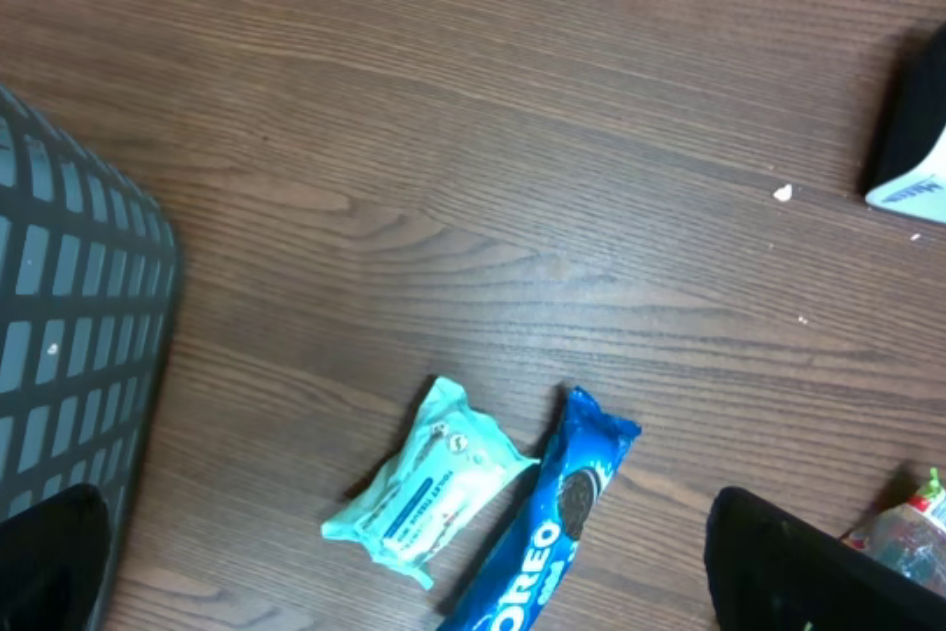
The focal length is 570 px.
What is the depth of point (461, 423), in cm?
36.2
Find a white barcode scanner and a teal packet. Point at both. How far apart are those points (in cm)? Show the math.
White barcode scanner: pixel (913, 191), depth ~ 33.6 cm
Teal packet: pixel (458, 463), depth ~ 35.7 cm
Offset across the image ~ 31.8 cm
Depth offset = 35.7 - 33.6 = 2.1 cm
Distance = sqrt(offset across the image**2 + depth offset**2) = sqrt(31.8**2 + 2.1**2) = 31.9 cm
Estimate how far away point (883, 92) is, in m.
0.378
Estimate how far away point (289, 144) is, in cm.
39.2
